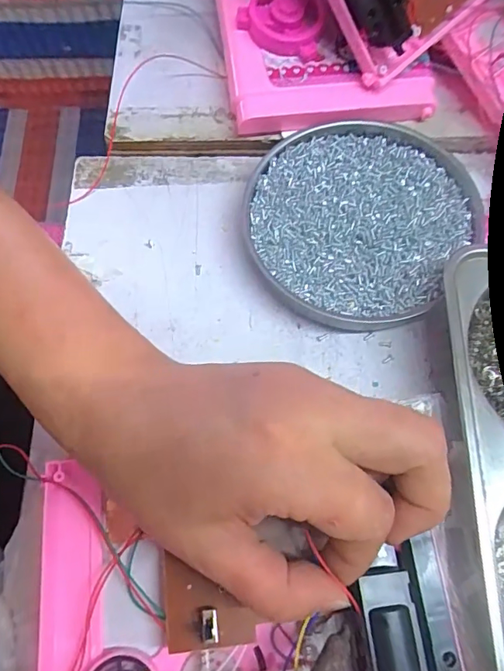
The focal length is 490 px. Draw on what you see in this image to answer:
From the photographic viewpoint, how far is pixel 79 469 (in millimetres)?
216

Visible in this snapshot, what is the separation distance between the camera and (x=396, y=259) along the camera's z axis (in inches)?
11.23

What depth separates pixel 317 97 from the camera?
306 millimetres

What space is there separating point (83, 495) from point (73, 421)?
5.1 cm

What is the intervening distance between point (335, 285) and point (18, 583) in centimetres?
21.3

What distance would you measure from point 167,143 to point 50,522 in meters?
0.239

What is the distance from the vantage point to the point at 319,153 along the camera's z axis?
30.9 cm

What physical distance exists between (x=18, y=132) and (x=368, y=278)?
1279 millimetres

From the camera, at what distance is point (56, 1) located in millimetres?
967

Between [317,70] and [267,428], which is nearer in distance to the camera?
[267,428]

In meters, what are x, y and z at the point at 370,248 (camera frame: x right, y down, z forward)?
(0.070, -0.052, 0.292)

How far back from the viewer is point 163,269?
0.302 m

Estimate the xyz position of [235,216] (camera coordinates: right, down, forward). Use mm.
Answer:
(-10, -75, 310)

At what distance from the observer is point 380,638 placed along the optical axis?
0.170 metres

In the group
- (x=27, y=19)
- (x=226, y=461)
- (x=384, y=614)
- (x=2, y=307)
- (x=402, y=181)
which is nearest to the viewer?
(x=226, y=461)

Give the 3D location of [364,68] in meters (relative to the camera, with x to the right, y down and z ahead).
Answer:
(0.069, -0.164, 0.302)

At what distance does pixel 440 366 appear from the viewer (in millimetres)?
275

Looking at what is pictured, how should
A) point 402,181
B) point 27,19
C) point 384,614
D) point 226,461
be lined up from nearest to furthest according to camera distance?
point 226,461, point 384,614, point 402,181, point 27,19

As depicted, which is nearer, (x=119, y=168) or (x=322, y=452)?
(x=322, y=452)

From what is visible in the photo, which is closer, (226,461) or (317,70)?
(226,461)

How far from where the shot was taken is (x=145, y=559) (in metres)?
0.213

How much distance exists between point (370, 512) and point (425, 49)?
28.0 centimetres

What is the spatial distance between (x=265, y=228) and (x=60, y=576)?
20.6cm
